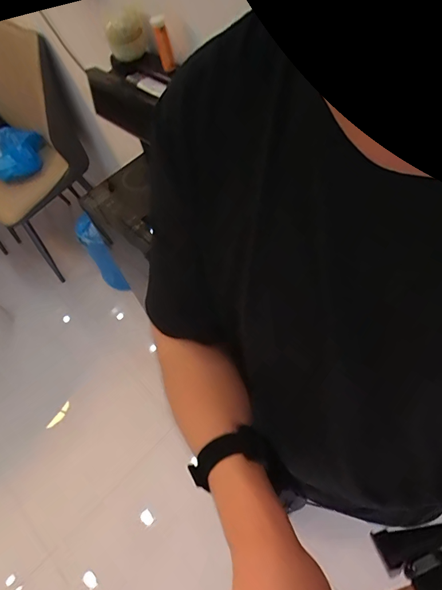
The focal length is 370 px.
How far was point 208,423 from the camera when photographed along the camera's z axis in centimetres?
36.6

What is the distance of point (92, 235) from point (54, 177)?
11.44 inches

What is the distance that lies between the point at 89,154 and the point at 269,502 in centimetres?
160.4

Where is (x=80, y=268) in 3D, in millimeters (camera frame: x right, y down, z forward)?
(-664, -126, 1751)

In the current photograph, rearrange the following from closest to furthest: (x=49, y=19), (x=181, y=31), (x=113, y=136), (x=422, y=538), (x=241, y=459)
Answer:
(x=241, y=459) → (x=422, y=538) → (x=181, y=31) → (x=49, y=19) → (x=113, y=136)

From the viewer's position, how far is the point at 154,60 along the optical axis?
32.71 inches

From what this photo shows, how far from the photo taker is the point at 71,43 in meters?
1.191

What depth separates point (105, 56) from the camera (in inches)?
52.63

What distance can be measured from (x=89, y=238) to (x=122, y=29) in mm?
767

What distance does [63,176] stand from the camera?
58.03 inches

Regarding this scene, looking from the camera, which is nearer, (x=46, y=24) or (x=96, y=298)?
(x=46, y=24)

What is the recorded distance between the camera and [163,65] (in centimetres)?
80.7

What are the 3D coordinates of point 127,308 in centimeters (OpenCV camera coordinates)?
(-57.1, 8.3, 227.4)

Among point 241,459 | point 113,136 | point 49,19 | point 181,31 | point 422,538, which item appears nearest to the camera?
point 241,459

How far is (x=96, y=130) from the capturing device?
1.599 metres

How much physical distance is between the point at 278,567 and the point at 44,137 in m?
1.772

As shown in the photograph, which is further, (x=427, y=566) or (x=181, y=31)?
(x=181, y=31)

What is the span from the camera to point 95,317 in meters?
2.123

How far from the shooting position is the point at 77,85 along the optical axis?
1382 millimetres

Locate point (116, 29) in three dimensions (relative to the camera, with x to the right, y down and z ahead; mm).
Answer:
(-224, -569, 794)

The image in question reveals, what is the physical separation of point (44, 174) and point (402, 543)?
157.5 cm

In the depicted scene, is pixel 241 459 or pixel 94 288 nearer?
pixel 241 459

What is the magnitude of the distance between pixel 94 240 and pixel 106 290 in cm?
65.4
